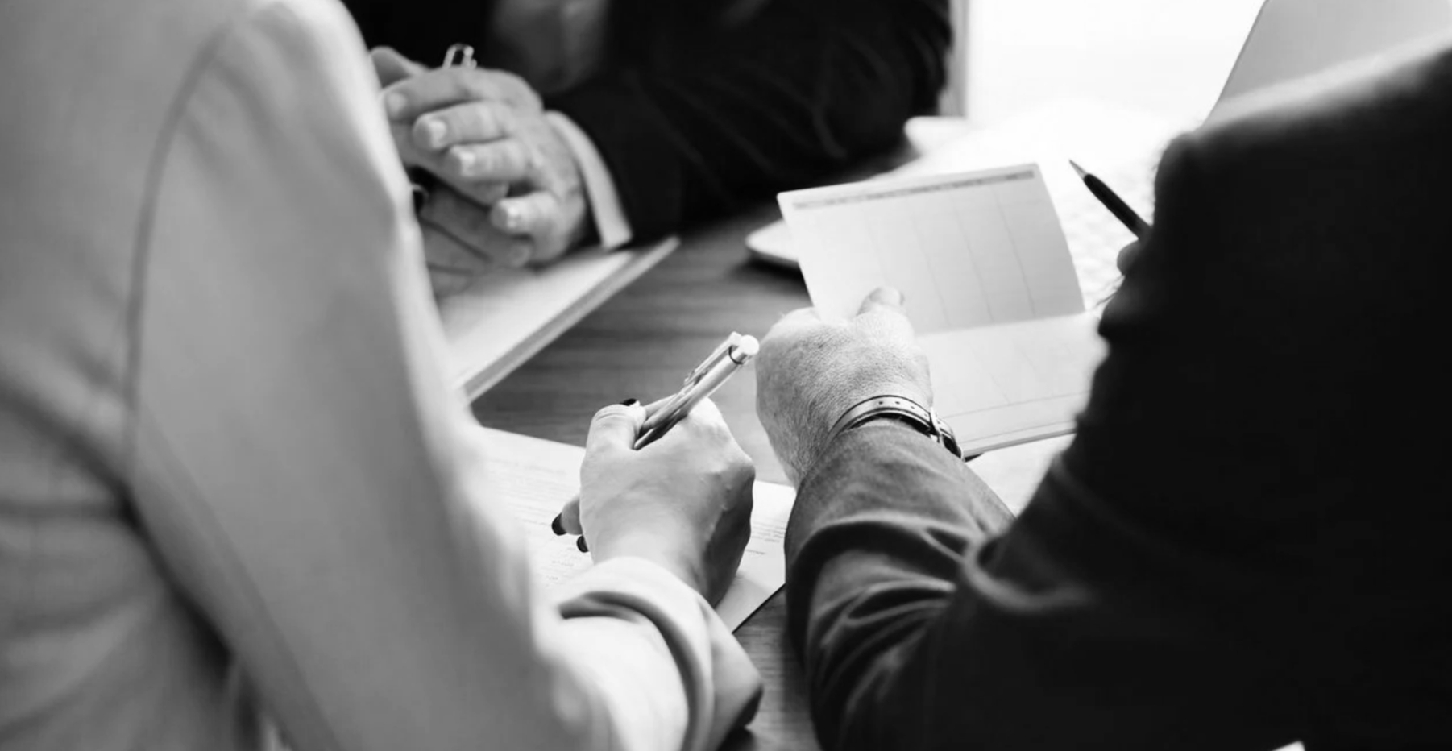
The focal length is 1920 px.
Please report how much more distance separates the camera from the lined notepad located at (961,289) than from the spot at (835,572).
about 30.1 cm
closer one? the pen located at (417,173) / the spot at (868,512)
the spot at (868,512)
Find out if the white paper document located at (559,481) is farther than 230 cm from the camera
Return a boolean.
false
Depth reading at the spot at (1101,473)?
about 74.8 cm
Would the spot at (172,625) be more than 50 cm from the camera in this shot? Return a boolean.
true
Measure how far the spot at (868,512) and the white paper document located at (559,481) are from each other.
about 22.8 cm
